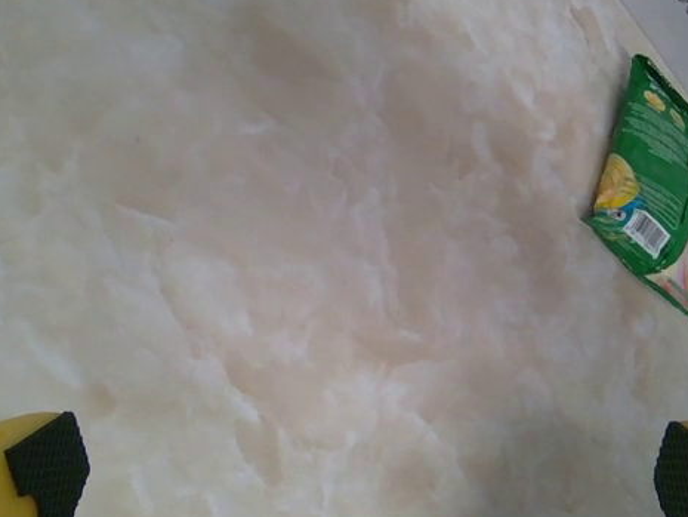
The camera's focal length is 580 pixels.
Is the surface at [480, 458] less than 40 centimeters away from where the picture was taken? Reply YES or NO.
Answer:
YES.
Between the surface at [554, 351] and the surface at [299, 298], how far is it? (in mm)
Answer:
The surface at [299, 298] and the surface at [554, 351] sit about 165 millimeters from each other.
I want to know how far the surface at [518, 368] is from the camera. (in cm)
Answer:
The z-distance from the camera to the surface at [518, 368] is 31.4 centimeters.
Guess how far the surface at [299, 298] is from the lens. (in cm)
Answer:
The surface at [299, 298] lies at roughly 25.2 centimeters from the camera.
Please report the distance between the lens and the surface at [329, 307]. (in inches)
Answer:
The camera is separated from the surface at [329, 307] by 10.2 inches.
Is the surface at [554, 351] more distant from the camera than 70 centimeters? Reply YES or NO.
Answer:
NO.
